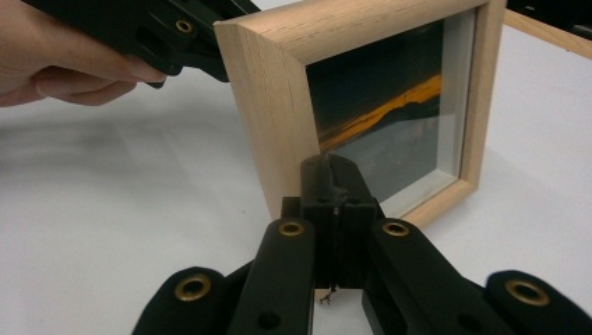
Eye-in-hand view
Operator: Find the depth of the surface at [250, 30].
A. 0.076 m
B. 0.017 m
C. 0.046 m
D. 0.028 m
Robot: A. 0.076 m
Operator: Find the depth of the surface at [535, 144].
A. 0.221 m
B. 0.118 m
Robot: A. 0.221 m
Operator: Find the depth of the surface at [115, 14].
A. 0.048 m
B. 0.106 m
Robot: B. 0.106 m
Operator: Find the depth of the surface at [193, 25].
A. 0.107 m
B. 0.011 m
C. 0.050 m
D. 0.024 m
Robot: A. 0.107 m
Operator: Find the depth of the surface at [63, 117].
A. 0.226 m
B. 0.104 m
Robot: A. 0.226 m
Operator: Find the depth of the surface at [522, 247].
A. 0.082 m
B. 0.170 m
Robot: B. 0.170 m
